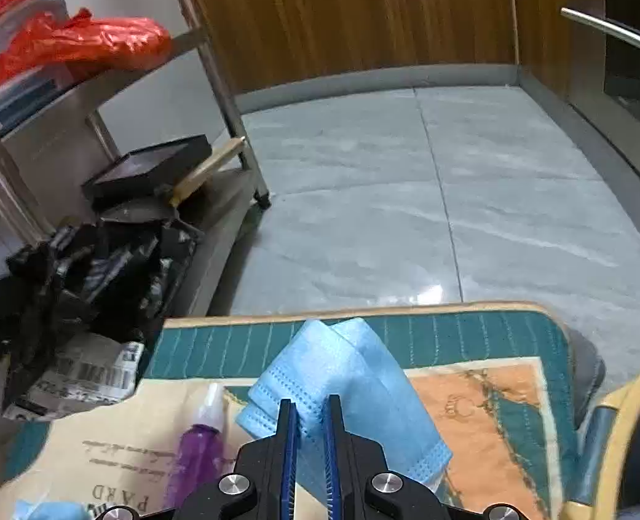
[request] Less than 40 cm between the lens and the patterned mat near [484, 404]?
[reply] Yes.
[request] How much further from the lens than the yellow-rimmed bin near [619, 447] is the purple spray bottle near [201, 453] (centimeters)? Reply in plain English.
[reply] Estimated 7.4 cm.
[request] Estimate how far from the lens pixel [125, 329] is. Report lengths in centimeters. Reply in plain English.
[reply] 15.8 cm, roughly.
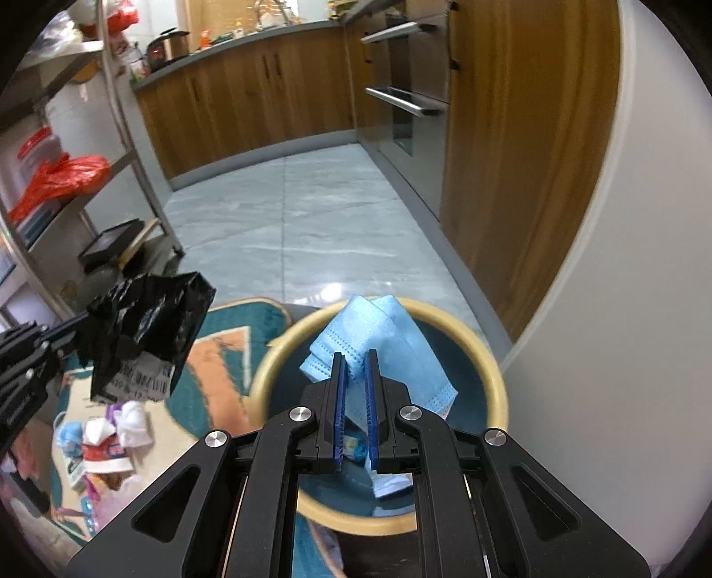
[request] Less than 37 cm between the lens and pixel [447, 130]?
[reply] No.
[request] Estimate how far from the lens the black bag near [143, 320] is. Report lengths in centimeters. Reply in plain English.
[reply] 13.7 cm, roughly.
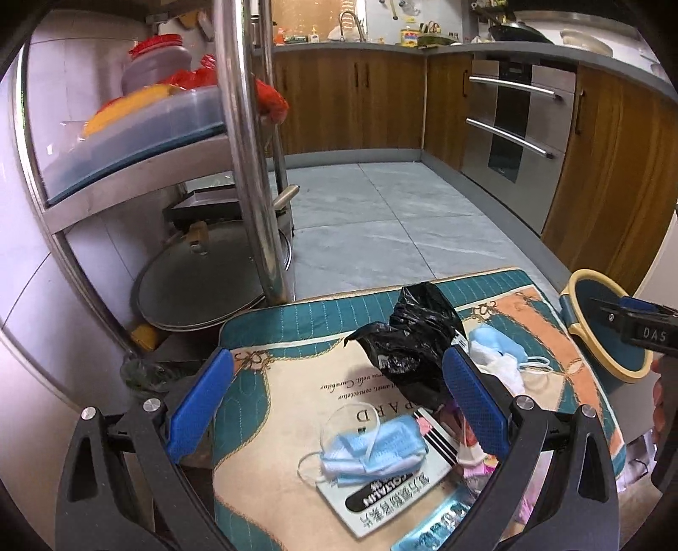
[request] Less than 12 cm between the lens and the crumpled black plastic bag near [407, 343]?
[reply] No.
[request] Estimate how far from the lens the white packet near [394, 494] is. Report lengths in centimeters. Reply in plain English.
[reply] 16.2 cm, roughly.
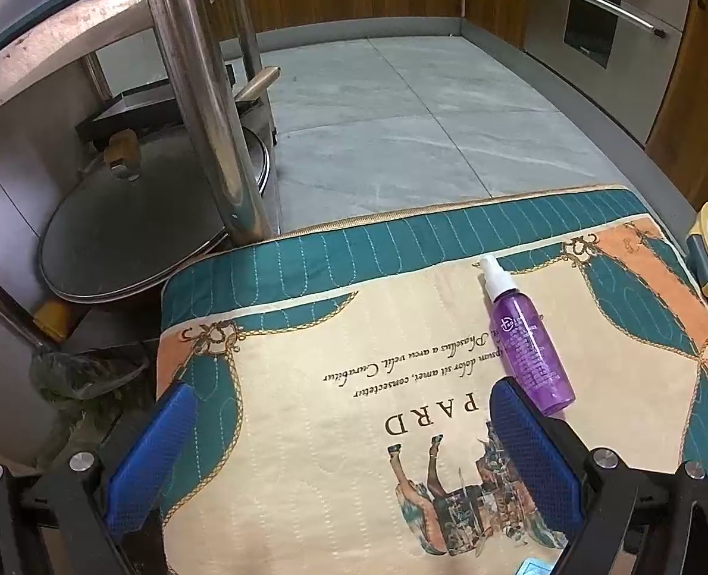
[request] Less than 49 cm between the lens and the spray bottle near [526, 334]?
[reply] Yes.
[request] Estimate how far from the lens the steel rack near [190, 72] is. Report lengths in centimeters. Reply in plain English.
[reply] 17.6 cm, roughly.
